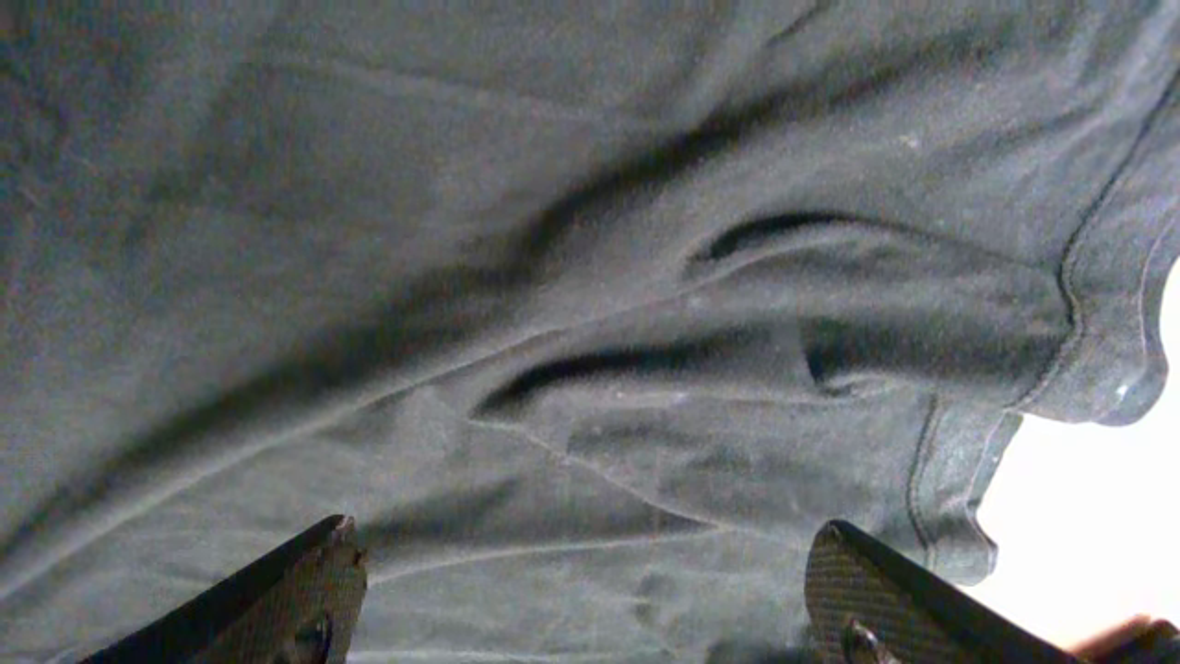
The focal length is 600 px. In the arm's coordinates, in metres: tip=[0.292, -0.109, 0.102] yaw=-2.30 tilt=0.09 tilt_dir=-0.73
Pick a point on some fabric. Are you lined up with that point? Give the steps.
Fabric: pixel (600, 288)
Where the gripper would land: (586, 327)
Error right in the image ~ 0.004 m
Error up in the image ~ 0.013 m
Image right, in the arm's axes = (cos(yaw), sin(yaw)) = (cos(-2.30), sin(-2.30)) = (-0.666, -0.746)
Image up, in the arm's axes = (-sin(yaw), cos(yaw)) = (0.746, -0.666)
Move = error right * image right + error up * image up = 0.004 * (-0.666, -0.746) + 0.013 * (0.746, -0.666) = (0.007, -0.012) m
Goal = tip + move = (0.292, -0.109) + (0.007, -0.012) = (0.299, -0.121) m
Distance to move = sqrt(0.007**2 + (-0.012)**2) = 0.014 m
Lined up (within 0.02 m)? 0.014 < 0.02, so yes
